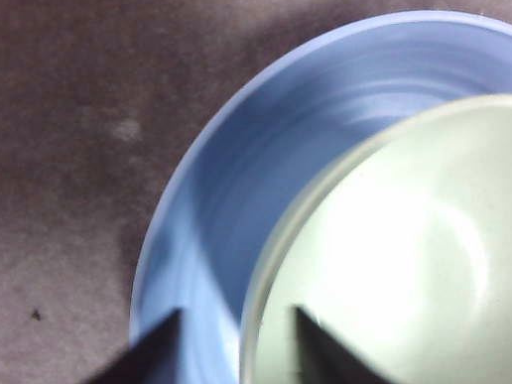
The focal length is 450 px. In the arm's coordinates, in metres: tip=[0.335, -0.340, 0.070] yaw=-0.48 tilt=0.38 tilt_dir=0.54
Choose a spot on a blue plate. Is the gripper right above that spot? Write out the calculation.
Blue plate: pixel (376, 70)
Spot straight below the gripper: (243, 319)
Offset right in the image ~ 0.052 m
Offset up in the image ~ 0.077 m
Image right, in the arm's axes = (cos(yaw), sin(yaw)) = (cos(-0.48), sin(-0.48)) = (0.887, -0.462)
Image up, in the arm's axes = (-sin(yaw), cos(yaw)) = (0.462, 0.887)
Move = offset right * image right + offset up * image up = 0.052 * (0.887, -0.462) + 0.077 * (0.462, 0.887) = (0.082, 0.044) m
Goal = tip + move = (0.335, -0.340) + (0.082, 0.044) = (0.417, -0.296) m
Distance to move = sqrt(0.082**2 + 0.044**2) = 0.093 m
Lined up (within 0.02 m)? 0.093 >= 0.02, so no
